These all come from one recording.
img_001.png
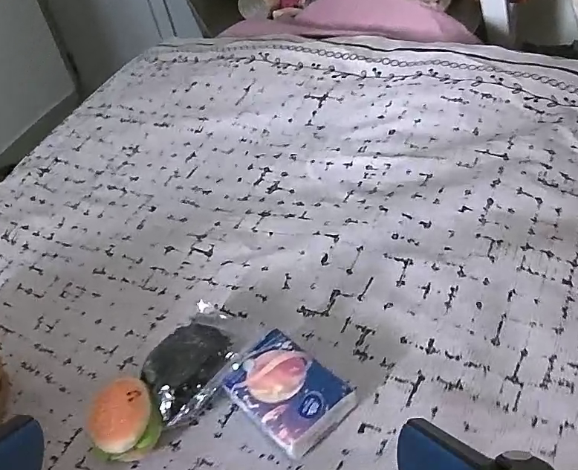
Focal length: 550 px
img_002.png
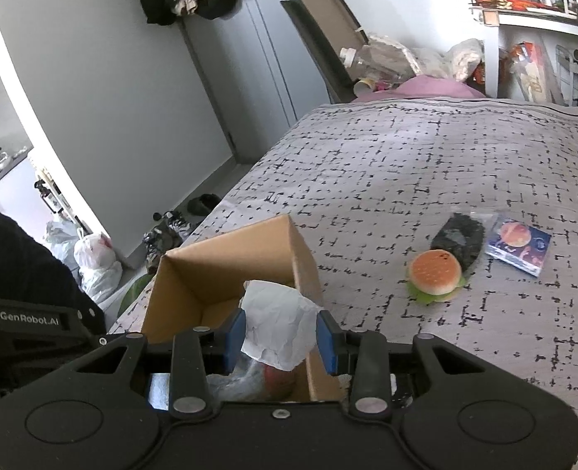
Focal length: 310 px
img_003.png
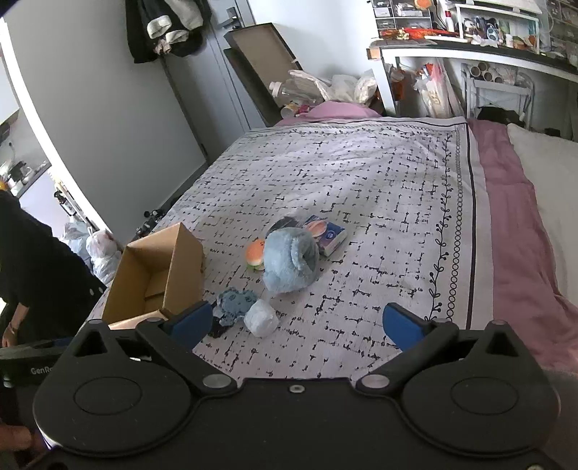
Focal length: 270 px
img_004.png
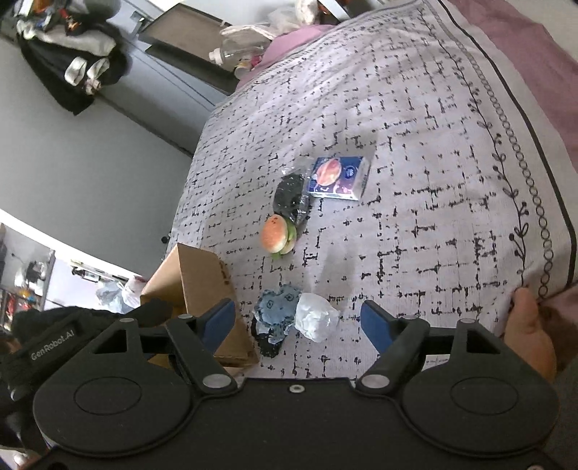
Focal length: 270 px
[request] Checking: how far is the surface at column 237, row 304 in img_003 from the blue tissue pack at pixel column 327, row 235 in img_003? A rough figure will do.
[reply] Around 176 mm
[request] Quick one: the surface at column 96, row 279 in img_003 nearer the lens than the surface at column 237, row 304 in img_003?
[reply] No
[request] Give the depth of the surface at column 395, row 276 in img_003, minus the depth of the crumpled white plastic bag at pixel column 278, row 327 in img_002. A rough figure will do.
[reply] 237 mm
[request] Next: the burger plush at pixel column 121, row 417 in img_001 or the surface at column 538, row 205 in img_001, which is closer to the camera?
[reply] The burger plush at pixel column 121, row 417 in img_001
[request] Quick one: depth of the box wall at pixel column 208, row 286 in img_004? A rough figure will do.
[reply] Around 365 mm
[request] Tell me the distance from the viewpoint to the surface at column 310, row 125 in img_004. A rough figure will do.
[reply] Around 411 mm
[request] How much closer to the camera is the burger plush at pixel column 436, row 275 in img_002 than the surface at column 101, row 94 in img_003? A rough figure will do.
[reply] 798 mm
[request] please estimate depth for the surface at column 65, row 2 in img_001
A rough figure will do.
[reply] Around 1560 mm
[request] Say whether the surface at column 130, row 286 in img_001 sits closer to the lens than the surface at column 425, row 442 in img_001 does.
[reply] No
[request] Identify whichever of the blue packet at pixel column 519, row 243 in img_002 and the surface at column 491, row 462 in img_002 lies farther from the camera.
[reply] The blue packet at pixel column 519, row 243 in img_002
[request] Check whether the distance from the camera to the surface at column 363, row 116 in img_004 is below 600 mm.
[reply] Yes
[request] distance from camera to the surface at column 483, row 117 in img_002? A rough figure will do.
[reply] Around 509 mm
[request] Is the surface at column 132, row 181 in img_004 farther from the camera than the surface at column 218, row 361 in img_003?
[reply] Yes
